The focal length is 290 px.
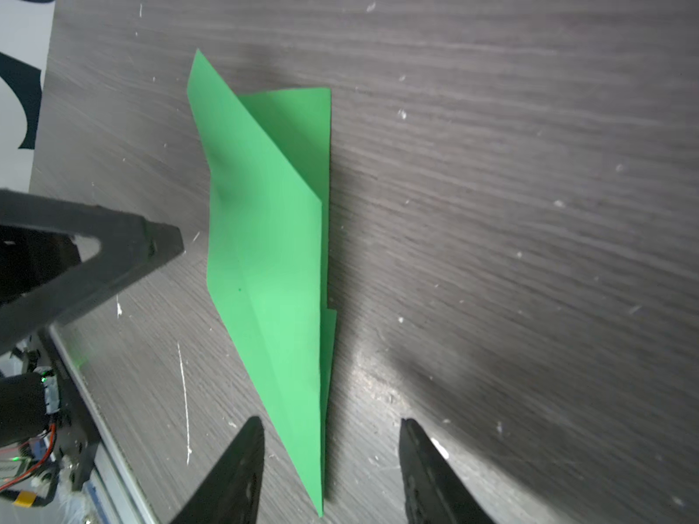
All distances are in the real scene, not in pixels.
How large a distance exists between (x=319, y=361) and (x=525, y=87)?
0.421ft

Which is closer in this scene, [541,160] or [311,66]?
[541,160]

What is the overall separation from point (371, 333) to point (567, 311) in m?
0.072

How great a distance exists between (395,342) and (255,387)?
9.0cm

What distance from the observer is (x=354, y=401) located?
0.451 ft

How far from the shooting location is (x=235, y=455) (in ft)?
0.245

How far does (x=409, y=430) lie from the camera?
0.273 ft

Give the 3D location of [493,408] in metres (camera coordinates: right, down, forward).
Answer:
(0.052, 0.051, 0.110)

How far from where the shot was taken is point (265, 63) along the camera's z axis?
0.170 meters

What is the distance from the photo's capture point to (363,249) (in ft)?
0.449

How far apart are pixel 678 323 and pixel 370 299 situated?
0.096 meters

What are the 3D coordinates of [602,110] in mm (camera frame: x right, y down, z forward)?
(80, -45, 98)

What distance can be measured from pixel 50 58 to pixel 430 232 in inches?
20.93

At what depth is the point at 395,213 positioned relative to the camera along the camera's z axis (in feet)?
0.427

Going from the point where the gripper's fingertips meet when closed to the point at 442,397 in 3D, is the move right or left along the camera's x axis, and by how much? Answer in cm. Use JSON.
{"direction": "right", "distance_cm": 4.3}

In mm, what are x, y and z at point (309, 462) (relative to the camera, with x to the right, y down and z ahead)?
(-19, 91, 141)

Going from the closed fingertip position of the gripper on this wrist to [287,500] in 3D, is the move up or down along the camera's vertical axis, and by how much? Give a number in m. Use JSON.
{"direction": "down", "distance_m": 0.069}

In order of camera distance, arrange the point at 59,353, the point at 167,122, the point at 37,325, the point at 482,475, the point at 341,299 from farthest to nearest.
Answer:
the point at 59,353
the point at 167,122
the point at 341,299
the point at 482,475
the point at 37,325

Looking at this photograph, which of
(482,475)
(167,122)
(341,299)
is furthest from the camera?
(167,122)

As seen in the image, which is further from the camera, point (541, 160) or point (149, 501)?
point (149, 501)

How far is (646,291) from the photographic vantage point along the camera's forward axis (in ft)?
0.302

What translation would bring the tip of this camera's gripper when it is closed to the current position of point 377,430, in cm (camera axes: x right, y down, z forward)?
(1.9, 2.0, 3.8)

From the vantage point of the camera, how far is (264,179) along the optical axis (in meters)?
0.137

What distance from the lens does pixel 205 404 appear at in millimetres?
190

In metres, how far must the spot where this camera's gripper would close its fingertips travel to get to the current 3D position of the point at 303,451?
0.062

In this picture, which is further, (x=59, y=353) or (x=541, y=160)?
(x=59, y=353)

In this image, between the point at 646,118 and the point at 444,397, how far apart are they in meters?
0.107
